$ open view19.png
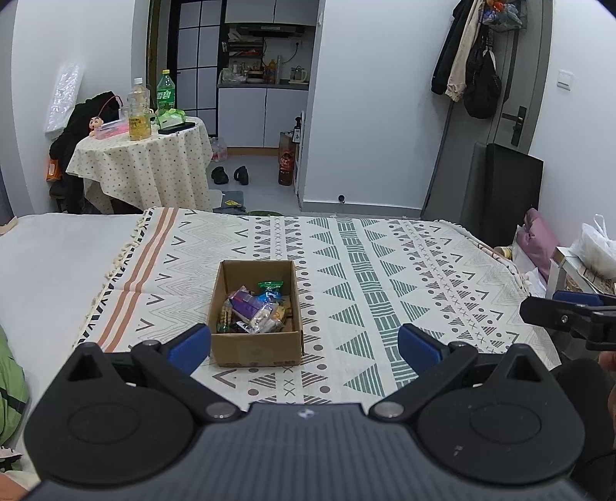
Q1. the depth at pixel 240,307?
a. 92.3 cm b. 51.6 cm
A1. b

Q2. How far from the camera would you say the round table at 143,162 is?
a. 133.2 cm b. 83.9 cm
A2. b

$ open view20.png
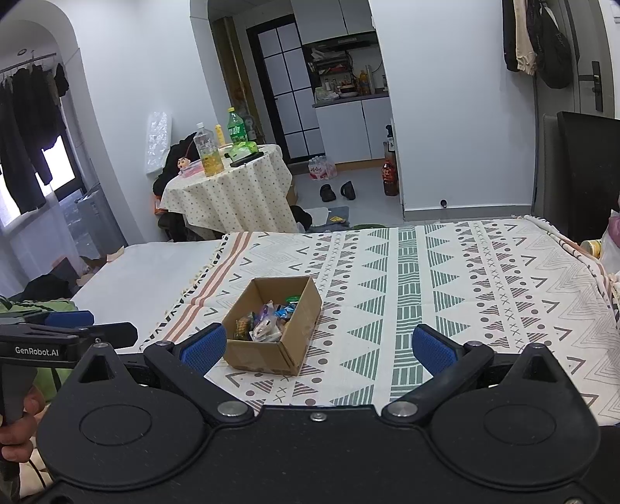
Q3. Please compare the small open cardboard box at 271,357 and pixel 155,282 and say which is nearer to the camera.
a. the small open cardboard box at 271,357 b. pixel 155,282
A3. a

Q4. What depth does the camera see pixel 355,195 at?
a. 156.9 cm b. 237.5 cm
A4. b

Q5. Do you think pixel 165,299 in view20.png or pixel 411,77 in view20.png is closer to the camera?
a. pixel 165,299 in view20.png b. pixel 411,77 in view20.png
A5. a

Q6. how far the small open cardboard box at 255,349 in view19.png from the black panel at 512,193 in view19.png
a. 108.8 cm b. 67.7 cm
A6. a

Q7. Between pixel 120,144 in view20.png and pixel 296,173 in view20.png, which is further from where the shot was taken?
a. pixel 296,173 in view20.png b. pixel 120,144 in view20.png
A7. a

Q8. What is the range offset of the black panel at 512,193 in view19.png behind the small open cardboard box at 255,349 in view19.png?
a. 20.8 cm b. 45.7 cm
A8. b

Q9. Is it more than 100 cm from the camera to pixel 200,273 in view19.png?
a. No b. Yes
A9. a

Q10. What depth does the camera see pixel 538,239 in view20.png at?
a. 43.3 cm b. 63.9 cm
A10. b

